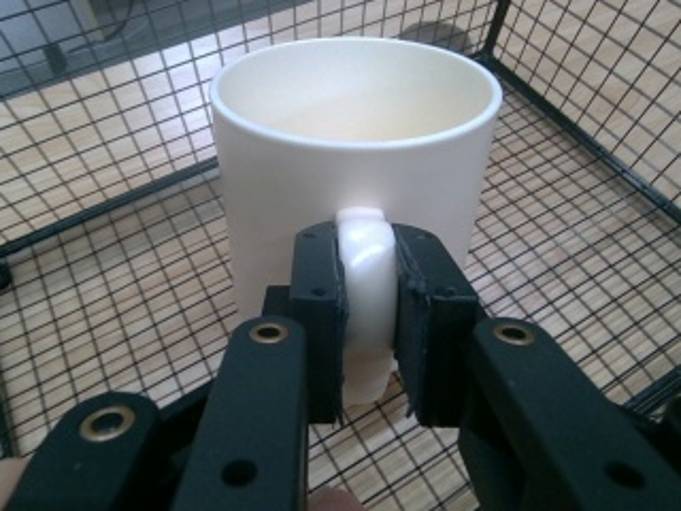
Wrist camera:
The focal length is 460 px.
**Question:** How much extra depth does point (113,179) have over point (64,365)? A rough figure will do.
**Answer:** about 55 mm

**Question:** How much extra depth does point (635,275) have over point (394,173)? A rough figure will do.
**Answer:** about 129 mm

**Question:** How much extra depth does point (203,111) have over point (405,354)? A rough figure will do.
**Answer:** about 193 mm

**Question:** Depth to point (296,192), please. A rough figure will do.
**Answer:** about 104 mm

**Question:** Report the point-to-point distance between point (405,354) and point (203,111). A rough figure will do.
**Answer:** about 241 mm

